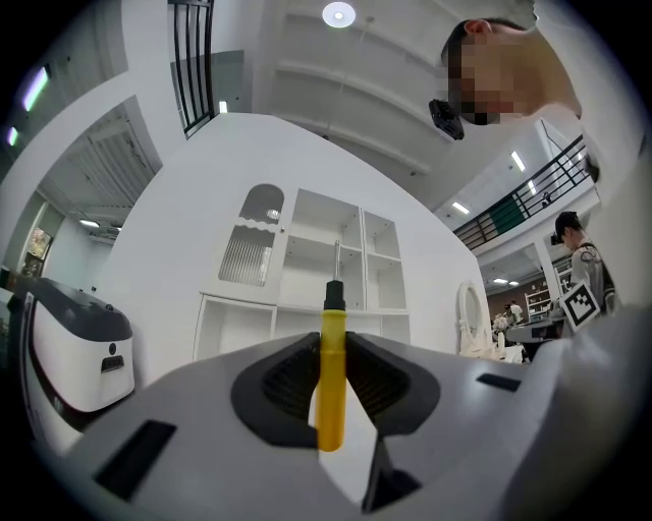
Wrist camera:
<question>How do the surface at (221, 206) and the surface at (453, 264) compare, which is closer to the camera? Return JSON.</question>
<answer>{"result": "surface at (221, 206)"}</answer>
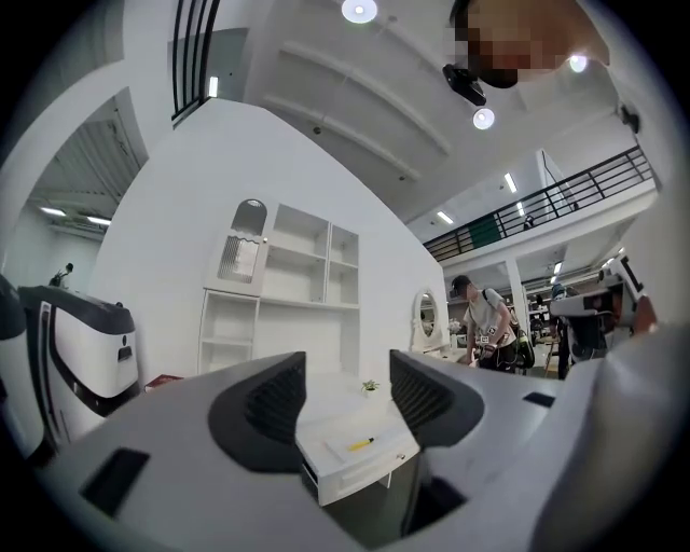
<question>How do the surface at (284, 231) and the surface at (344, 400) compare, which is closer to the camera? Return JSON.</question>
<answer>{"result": "surface at (344, 400)"}</answer>
